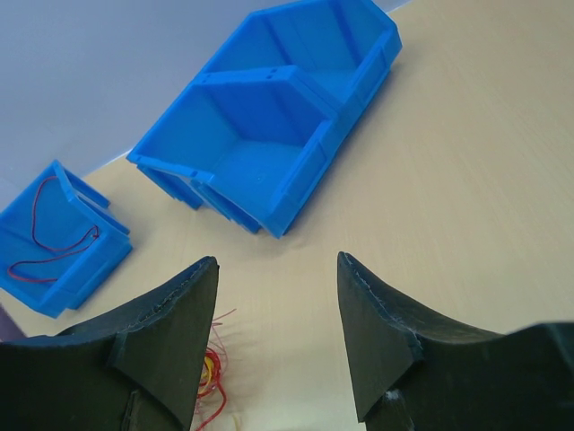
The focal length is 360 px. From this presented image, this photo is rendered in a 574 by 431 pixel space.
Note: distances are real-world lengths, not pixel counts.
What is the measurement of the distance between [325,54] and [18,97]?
0.601 m

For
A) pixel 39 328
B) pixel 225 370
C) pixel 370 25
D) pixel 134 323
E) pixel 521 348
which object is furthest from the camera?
pixel 39 328

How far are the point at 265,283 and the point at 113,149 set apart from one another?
59.2cm

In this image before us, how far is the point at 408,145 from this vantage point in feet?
1.279

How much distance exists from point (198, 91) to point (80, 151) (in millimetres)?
447

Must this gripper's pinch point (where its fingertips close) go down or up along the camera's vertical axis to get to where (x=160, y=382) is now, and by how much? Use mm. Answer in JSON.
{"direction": "down", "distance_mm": 20}

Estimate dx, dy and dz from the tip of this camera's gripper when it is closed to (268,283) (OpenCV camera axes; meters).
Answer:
(-0.016, 0.050, 0.229)

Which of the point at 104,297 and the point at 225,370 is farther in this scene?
the point at 104,297

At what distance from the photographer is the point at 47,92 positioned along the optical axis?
0.676 meters

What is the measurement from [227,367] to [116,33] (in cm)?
57.2

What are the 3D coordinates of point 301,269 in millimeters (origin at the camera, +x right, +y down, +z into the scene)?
(13, 53, 366)

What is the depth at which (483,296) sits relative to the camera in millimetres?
268

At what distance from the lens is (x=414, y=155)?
377 mm

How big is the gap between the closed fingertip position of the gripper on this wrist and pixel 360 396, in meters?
0.061

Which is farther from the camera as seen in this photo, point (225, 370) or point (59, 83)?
point (59, 83)

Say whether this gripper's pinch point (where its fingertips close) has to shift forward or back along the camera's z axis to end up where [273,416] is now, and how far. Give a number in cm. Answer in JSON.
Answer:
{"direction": "forward", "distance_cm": 14.6}

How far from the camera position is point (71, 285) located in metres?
0.492

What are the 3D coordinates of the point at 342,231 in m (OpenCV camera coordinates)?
(0.055, 0.014, 0.369)

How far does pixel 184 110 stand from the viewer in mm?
500

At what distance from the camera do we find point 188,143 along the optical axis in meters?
0.514

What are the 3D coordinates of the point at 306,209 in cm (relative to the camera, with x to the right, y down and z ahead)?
(2.0, -1.0, 41.2)

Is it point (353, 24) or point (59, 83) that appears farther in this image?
point (59, 83)

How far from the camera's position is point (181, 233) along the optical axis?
505 mm

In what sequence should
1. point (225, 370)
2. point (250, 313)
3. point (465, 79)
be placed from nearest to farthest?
point (225, 370) < point (250, 313) < point (465, 79)

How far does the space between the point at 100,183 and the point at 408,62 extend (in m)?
0.644

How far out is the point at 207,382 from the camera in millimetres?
338

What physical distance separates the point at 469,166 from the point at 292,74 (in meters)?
0.201
